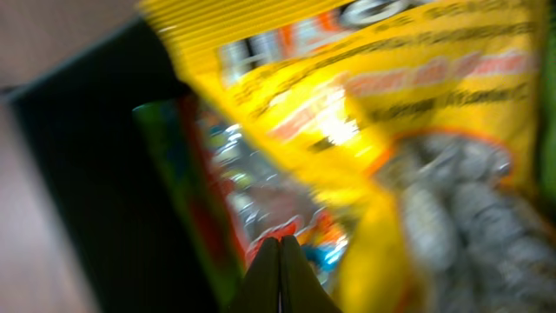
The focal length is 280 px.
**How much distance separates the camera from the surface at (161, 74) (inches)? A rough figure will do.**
5in.

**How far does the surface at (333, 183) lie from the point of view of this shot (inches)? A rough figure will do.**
Approximately 4in.

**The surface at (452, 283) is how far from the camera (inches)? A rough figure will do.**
Maybe 3in.

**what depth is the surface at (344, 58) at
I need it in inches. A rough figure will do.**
Roughly 3in from the viewpoint.

